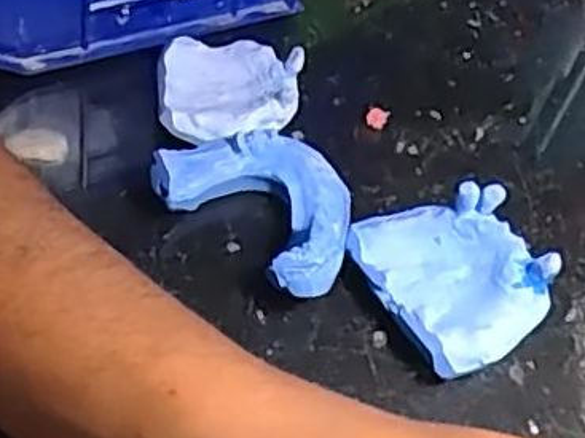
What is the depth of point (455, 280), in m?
0.305
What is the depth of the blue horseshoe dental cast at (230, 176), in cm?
34.0
